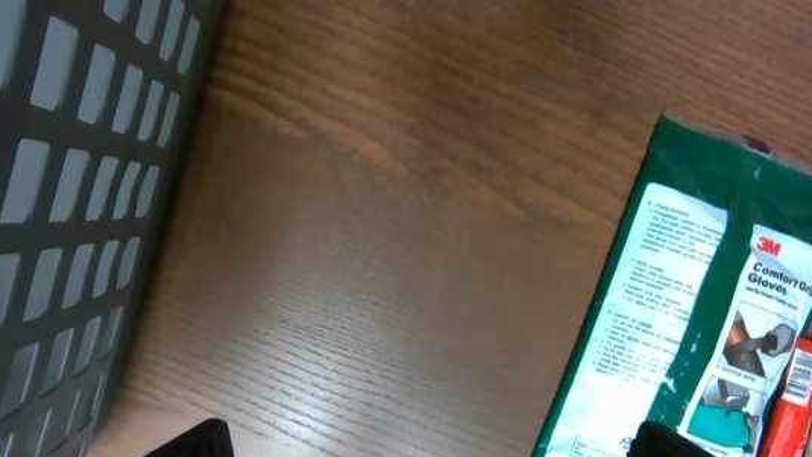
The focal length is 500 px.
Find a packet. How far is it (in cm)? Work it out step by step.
Location: (729, 243)
Edges: (584, 327), (768, 396)
Span in pixels = sqrt((768 - 584)**2 + (396 - 327)**2) = 197 px
Actual span ~ 11.9 cm
Distance from the camera = focal length * actual span / span in pixels = 500 * 11.9 / 197 = 30.2 cm
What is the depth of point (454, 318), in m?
0.301
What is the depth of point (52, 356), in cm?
19.5
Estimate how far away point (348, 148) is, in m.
0.289
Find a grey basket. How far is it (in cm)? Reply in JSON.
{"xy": [70, 75], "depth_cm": 15.2}
